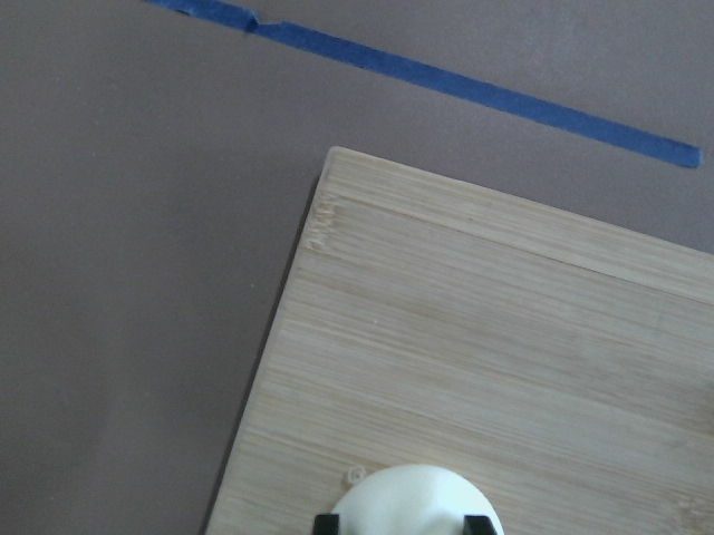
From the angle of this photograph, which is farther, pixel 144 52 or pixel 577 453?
pixel 144 52

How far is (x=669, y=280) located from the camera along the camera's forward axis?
19.3 centimetres

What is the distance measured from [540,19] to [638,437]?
173 millimetres

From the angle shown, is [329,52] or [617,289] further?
[329,52]

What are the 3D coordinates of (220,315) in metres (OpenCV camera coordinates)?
(-0.053, 0.019, 0.200)

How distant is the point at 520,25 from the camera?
22.1 centimetres

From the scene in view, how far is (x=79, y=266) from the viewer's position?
201mm

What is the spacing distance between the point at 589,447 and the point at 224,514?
0.425 feet

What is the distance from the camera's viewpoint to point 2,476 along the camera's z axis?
19.0 cm

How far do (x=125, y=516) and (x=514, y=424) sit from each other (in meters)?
0.15

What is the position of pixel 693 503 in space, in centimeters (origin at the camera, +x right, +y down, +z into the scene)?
(11.8, 8.4, 18.1)

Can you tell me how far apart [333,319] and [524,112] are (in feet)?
0.39

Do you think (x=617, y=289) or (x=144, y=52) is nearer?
(x=617, y=289)

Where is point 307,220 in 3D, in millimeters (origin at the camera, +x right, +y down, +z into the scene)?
(-19, -17, 192)

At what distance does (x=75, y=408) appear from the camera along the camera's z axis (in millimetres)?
194

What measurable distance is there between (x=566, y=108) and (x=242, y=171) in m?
0.14

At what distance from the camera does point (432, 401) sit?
0.602 feet

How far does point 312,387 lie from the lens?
0.18m

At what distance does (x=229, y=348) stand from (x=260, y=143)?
83 mm

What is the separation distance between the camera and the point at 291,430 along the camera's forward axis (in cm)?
18.0

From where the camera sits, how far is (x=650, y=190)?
212 millimetres
